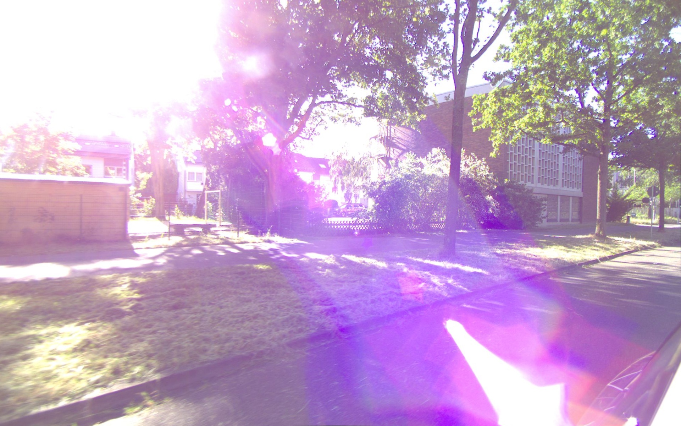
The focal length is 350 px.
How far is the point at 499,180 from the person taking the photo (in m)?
25.2

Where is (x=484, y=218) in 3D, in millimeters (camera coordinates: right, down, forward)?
(10139, 606, 23987)

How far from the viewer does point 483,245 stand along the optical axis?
12399 mm

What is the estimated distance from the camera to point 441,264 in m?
8.31

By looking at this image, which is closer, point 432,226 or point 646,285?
point 646,285

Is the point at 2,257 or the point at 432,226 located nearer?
the point at 2,257

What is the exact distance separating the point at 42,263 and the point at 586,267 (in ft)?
43.4

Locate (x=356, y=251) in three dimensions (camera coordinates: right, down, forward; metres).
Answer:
(0.61, 1.22, 10.50)

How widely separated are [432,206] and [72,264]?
16897 mm

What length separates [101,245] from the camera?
10101 millimetres

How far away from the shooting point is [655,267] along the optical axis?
9525 millimetres

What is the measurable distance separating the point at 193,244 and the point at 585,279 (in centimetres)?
1051

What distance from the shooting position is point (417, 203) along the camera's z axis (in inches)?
696

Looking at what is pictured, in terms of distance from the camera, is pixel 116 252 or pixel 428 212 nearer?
pixel 116 252

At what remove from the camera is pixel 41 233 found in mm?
10562

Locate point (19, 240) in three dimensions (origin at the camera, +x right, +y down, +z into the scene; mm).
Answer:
(-9100, 873, 10118)

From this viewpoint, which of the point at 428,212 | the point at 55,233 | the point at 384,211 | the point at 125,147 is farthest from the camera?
the point at 125,147

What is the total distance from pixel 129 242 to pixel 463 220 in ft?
61.3

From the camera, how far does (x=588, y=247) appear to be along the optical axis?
13.2 m

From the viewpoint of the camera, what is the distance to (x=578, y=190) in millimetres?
32955

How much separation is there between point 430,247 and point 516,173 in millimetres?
18937

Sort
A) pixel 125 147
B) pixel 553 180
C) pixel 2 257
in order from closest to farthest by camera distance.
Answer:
pixel 2 257 → pixel 553 180 → pixel 125 147

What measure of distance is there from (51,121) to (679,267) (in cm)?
3737
